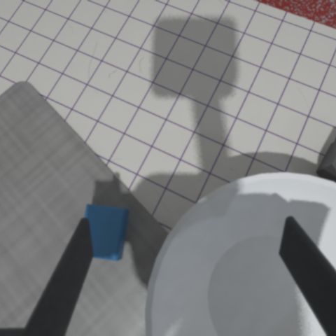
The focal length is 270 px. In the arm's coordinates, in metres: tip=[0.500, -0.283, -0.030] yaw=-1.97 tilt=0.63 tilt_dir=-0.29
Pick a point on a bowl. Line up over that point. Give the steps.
Bowl: pixel (245, 268)
Where the gripper would land, going straight down: (187, 235)
Offset right in the picture ~ 0.033 m
Offset up in the picture ~ -0.019 m
Picture right, in the arm's axes = (cos(yaw), sin(yaw)) = (cos(-1.97), sin(-1.97)) = (-0.389, -0.921)
Picture up, in the arm's axes = (-sin(yaw), cos(yaw)) = (0.921, -0.389)
Move = offset right * picture right + offset up * picture up = 0.033 * (-0.389, -0.921) + (-0.019) * (0.921, -0.389) = (-0.030, -0.023) m
Target = tip + move = (0.500, -0.283) + (-0.030, -0.023) = (0.470, -0.306) m
Length of the move = sqrt((-0.030)**2 + (-0.023)**2) = 0.038 m
Already lined up (within 0.02 m)? 0.038 >= 0.02, so no
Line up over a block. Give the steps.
Block: pixel (107, 230)
Where the gripper would land, going straight down: (187, 235)
Offset right in the picture ~ -0.045 m
Offset up in the picture ~ 0.003 m
Picture right, in the arm's axes = (cos(yaw), sin(yaw)) = (cos(-1.97), sin(-1.97)) = (-0.389, -0.921)
Picture up, in the arm's axes = (-sin(yaw), cos(yaw)) = (0.921, -0.389)
Move = offset right * picture right + offset up * picture up = -0.045 * (-0.389, -0.921) + 0.003 * (0.921, -0.389) = (0.020, 0.040) m
Target = tip + move = (0.500, -0.283) + (0.020, 0.040) = (0.520, -0.243) m
Length of the move = sqrt(0.020**2 + 0.040**2) = 0.045 m
Already lined up (within 0.02 m)? 0.045 >= 0.02, so no
